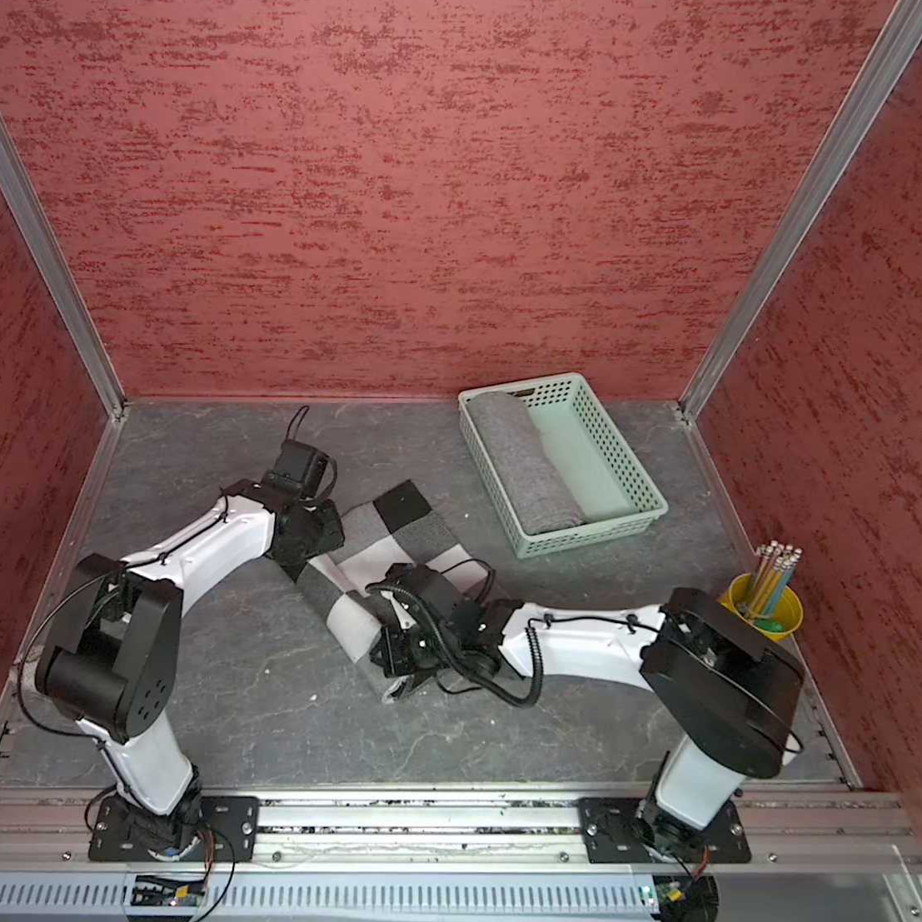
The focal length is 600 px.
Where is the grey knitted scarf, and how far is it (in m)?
(507, 424), 1.088 m
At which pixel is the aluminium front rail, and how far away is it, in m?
(53, 830), 0.769 m
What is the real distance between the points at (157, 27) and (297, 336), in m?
0.51
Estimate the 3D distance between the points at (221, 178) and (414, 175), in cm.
28.9
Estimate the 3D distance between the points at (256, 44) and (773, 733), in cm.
91.9
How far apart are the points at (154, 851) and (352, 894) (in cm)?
23.8
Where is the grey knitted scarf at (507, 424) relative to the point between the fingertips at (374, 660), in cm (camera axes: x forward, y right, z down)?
21.1, 23.9, -35.6
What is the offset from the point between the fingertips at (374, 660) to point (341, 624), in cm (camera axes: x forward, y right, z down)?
0.8, -4.8, -5.1
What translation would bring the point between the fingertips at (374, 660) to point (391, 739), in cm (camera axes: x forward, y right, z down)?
-4.8, 2.4, 9.2
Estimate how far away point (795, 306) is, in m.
0.98
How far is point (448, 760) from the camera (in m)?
0.81
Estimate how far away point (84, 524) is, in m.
1.08
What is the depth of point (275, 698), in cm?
86.8
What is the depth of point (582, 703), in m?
0.86
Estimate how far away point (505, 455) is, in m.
1.05
